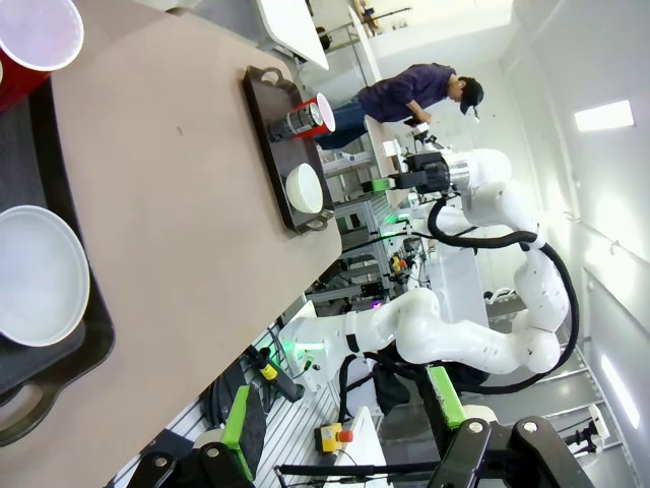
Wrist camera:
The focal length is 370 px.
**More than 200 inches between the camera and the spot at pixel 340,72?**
no

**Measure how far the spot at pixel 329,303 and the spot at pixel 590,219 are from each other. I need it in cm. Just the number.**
281.7

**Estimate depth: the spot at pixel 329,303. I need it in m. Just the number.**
2.208

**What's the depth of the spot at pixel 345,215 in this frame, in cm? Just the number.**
234.4

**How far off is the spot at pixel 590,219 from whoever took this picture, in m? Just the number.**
2.944

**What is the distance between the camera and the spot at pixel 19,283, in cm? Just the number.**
26.5

